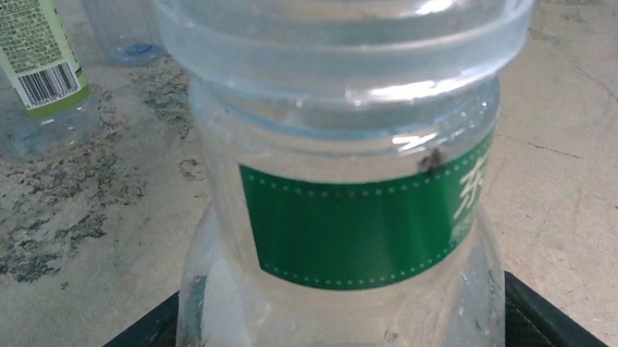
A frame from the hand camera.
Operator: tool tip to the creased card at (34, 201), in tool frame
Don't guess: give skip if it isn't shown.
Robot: skip
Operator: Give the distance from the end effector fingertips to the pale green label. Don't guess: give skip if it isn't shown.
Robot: The pale green label is 22.7cm away.
